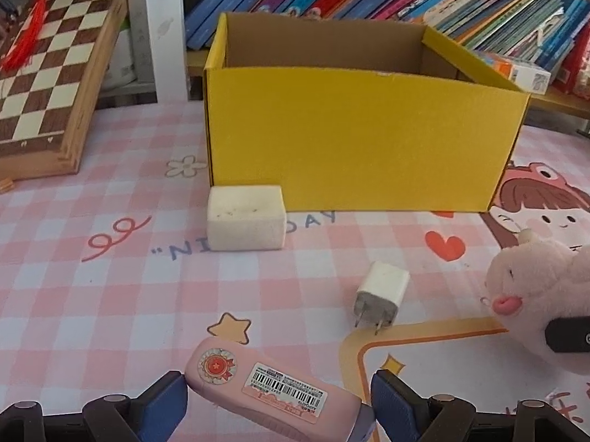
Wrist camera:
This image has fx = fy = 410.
Check whether the width of the white foam block @ <246, 218> is under 36 millimetres. Yes or no? No
Planning a pinch grasp on the white plug charger @ <382, 296>: how wide is it (millimetres)? Reply in plain English. I'd put it at 26 millimetres.
What is the direct line distance between the wooden chessboard @ <43, 80> and the pig @ <567, 295> (millimetres)? Reply in plain English. 473 millimetres
Give me the width of the pink pen-shaped case @ <275, 397>, please. Measure in millimetres. Reply in plain English. It measures about 23 millimetres.
How long is the pink pen-shaped case @ <275, 397> in reality (millimetres)? Reply in plain English. 70 millimetres, roughly.
the depth at the pig @ <567, 295> (millimetres)? Reply in plain English. About 179 millimetres.
The open yellow cardboard box @ <363, 141> and the wooden chessboard @ <43, 80>: which of them is farther from the lens? Reply in plain English. Probably the wooden chessboard.
how long the white plug charger @ <382, 296> in real life
Measure in millimetres. Reply in plain English. It's about 39 millimetres long.
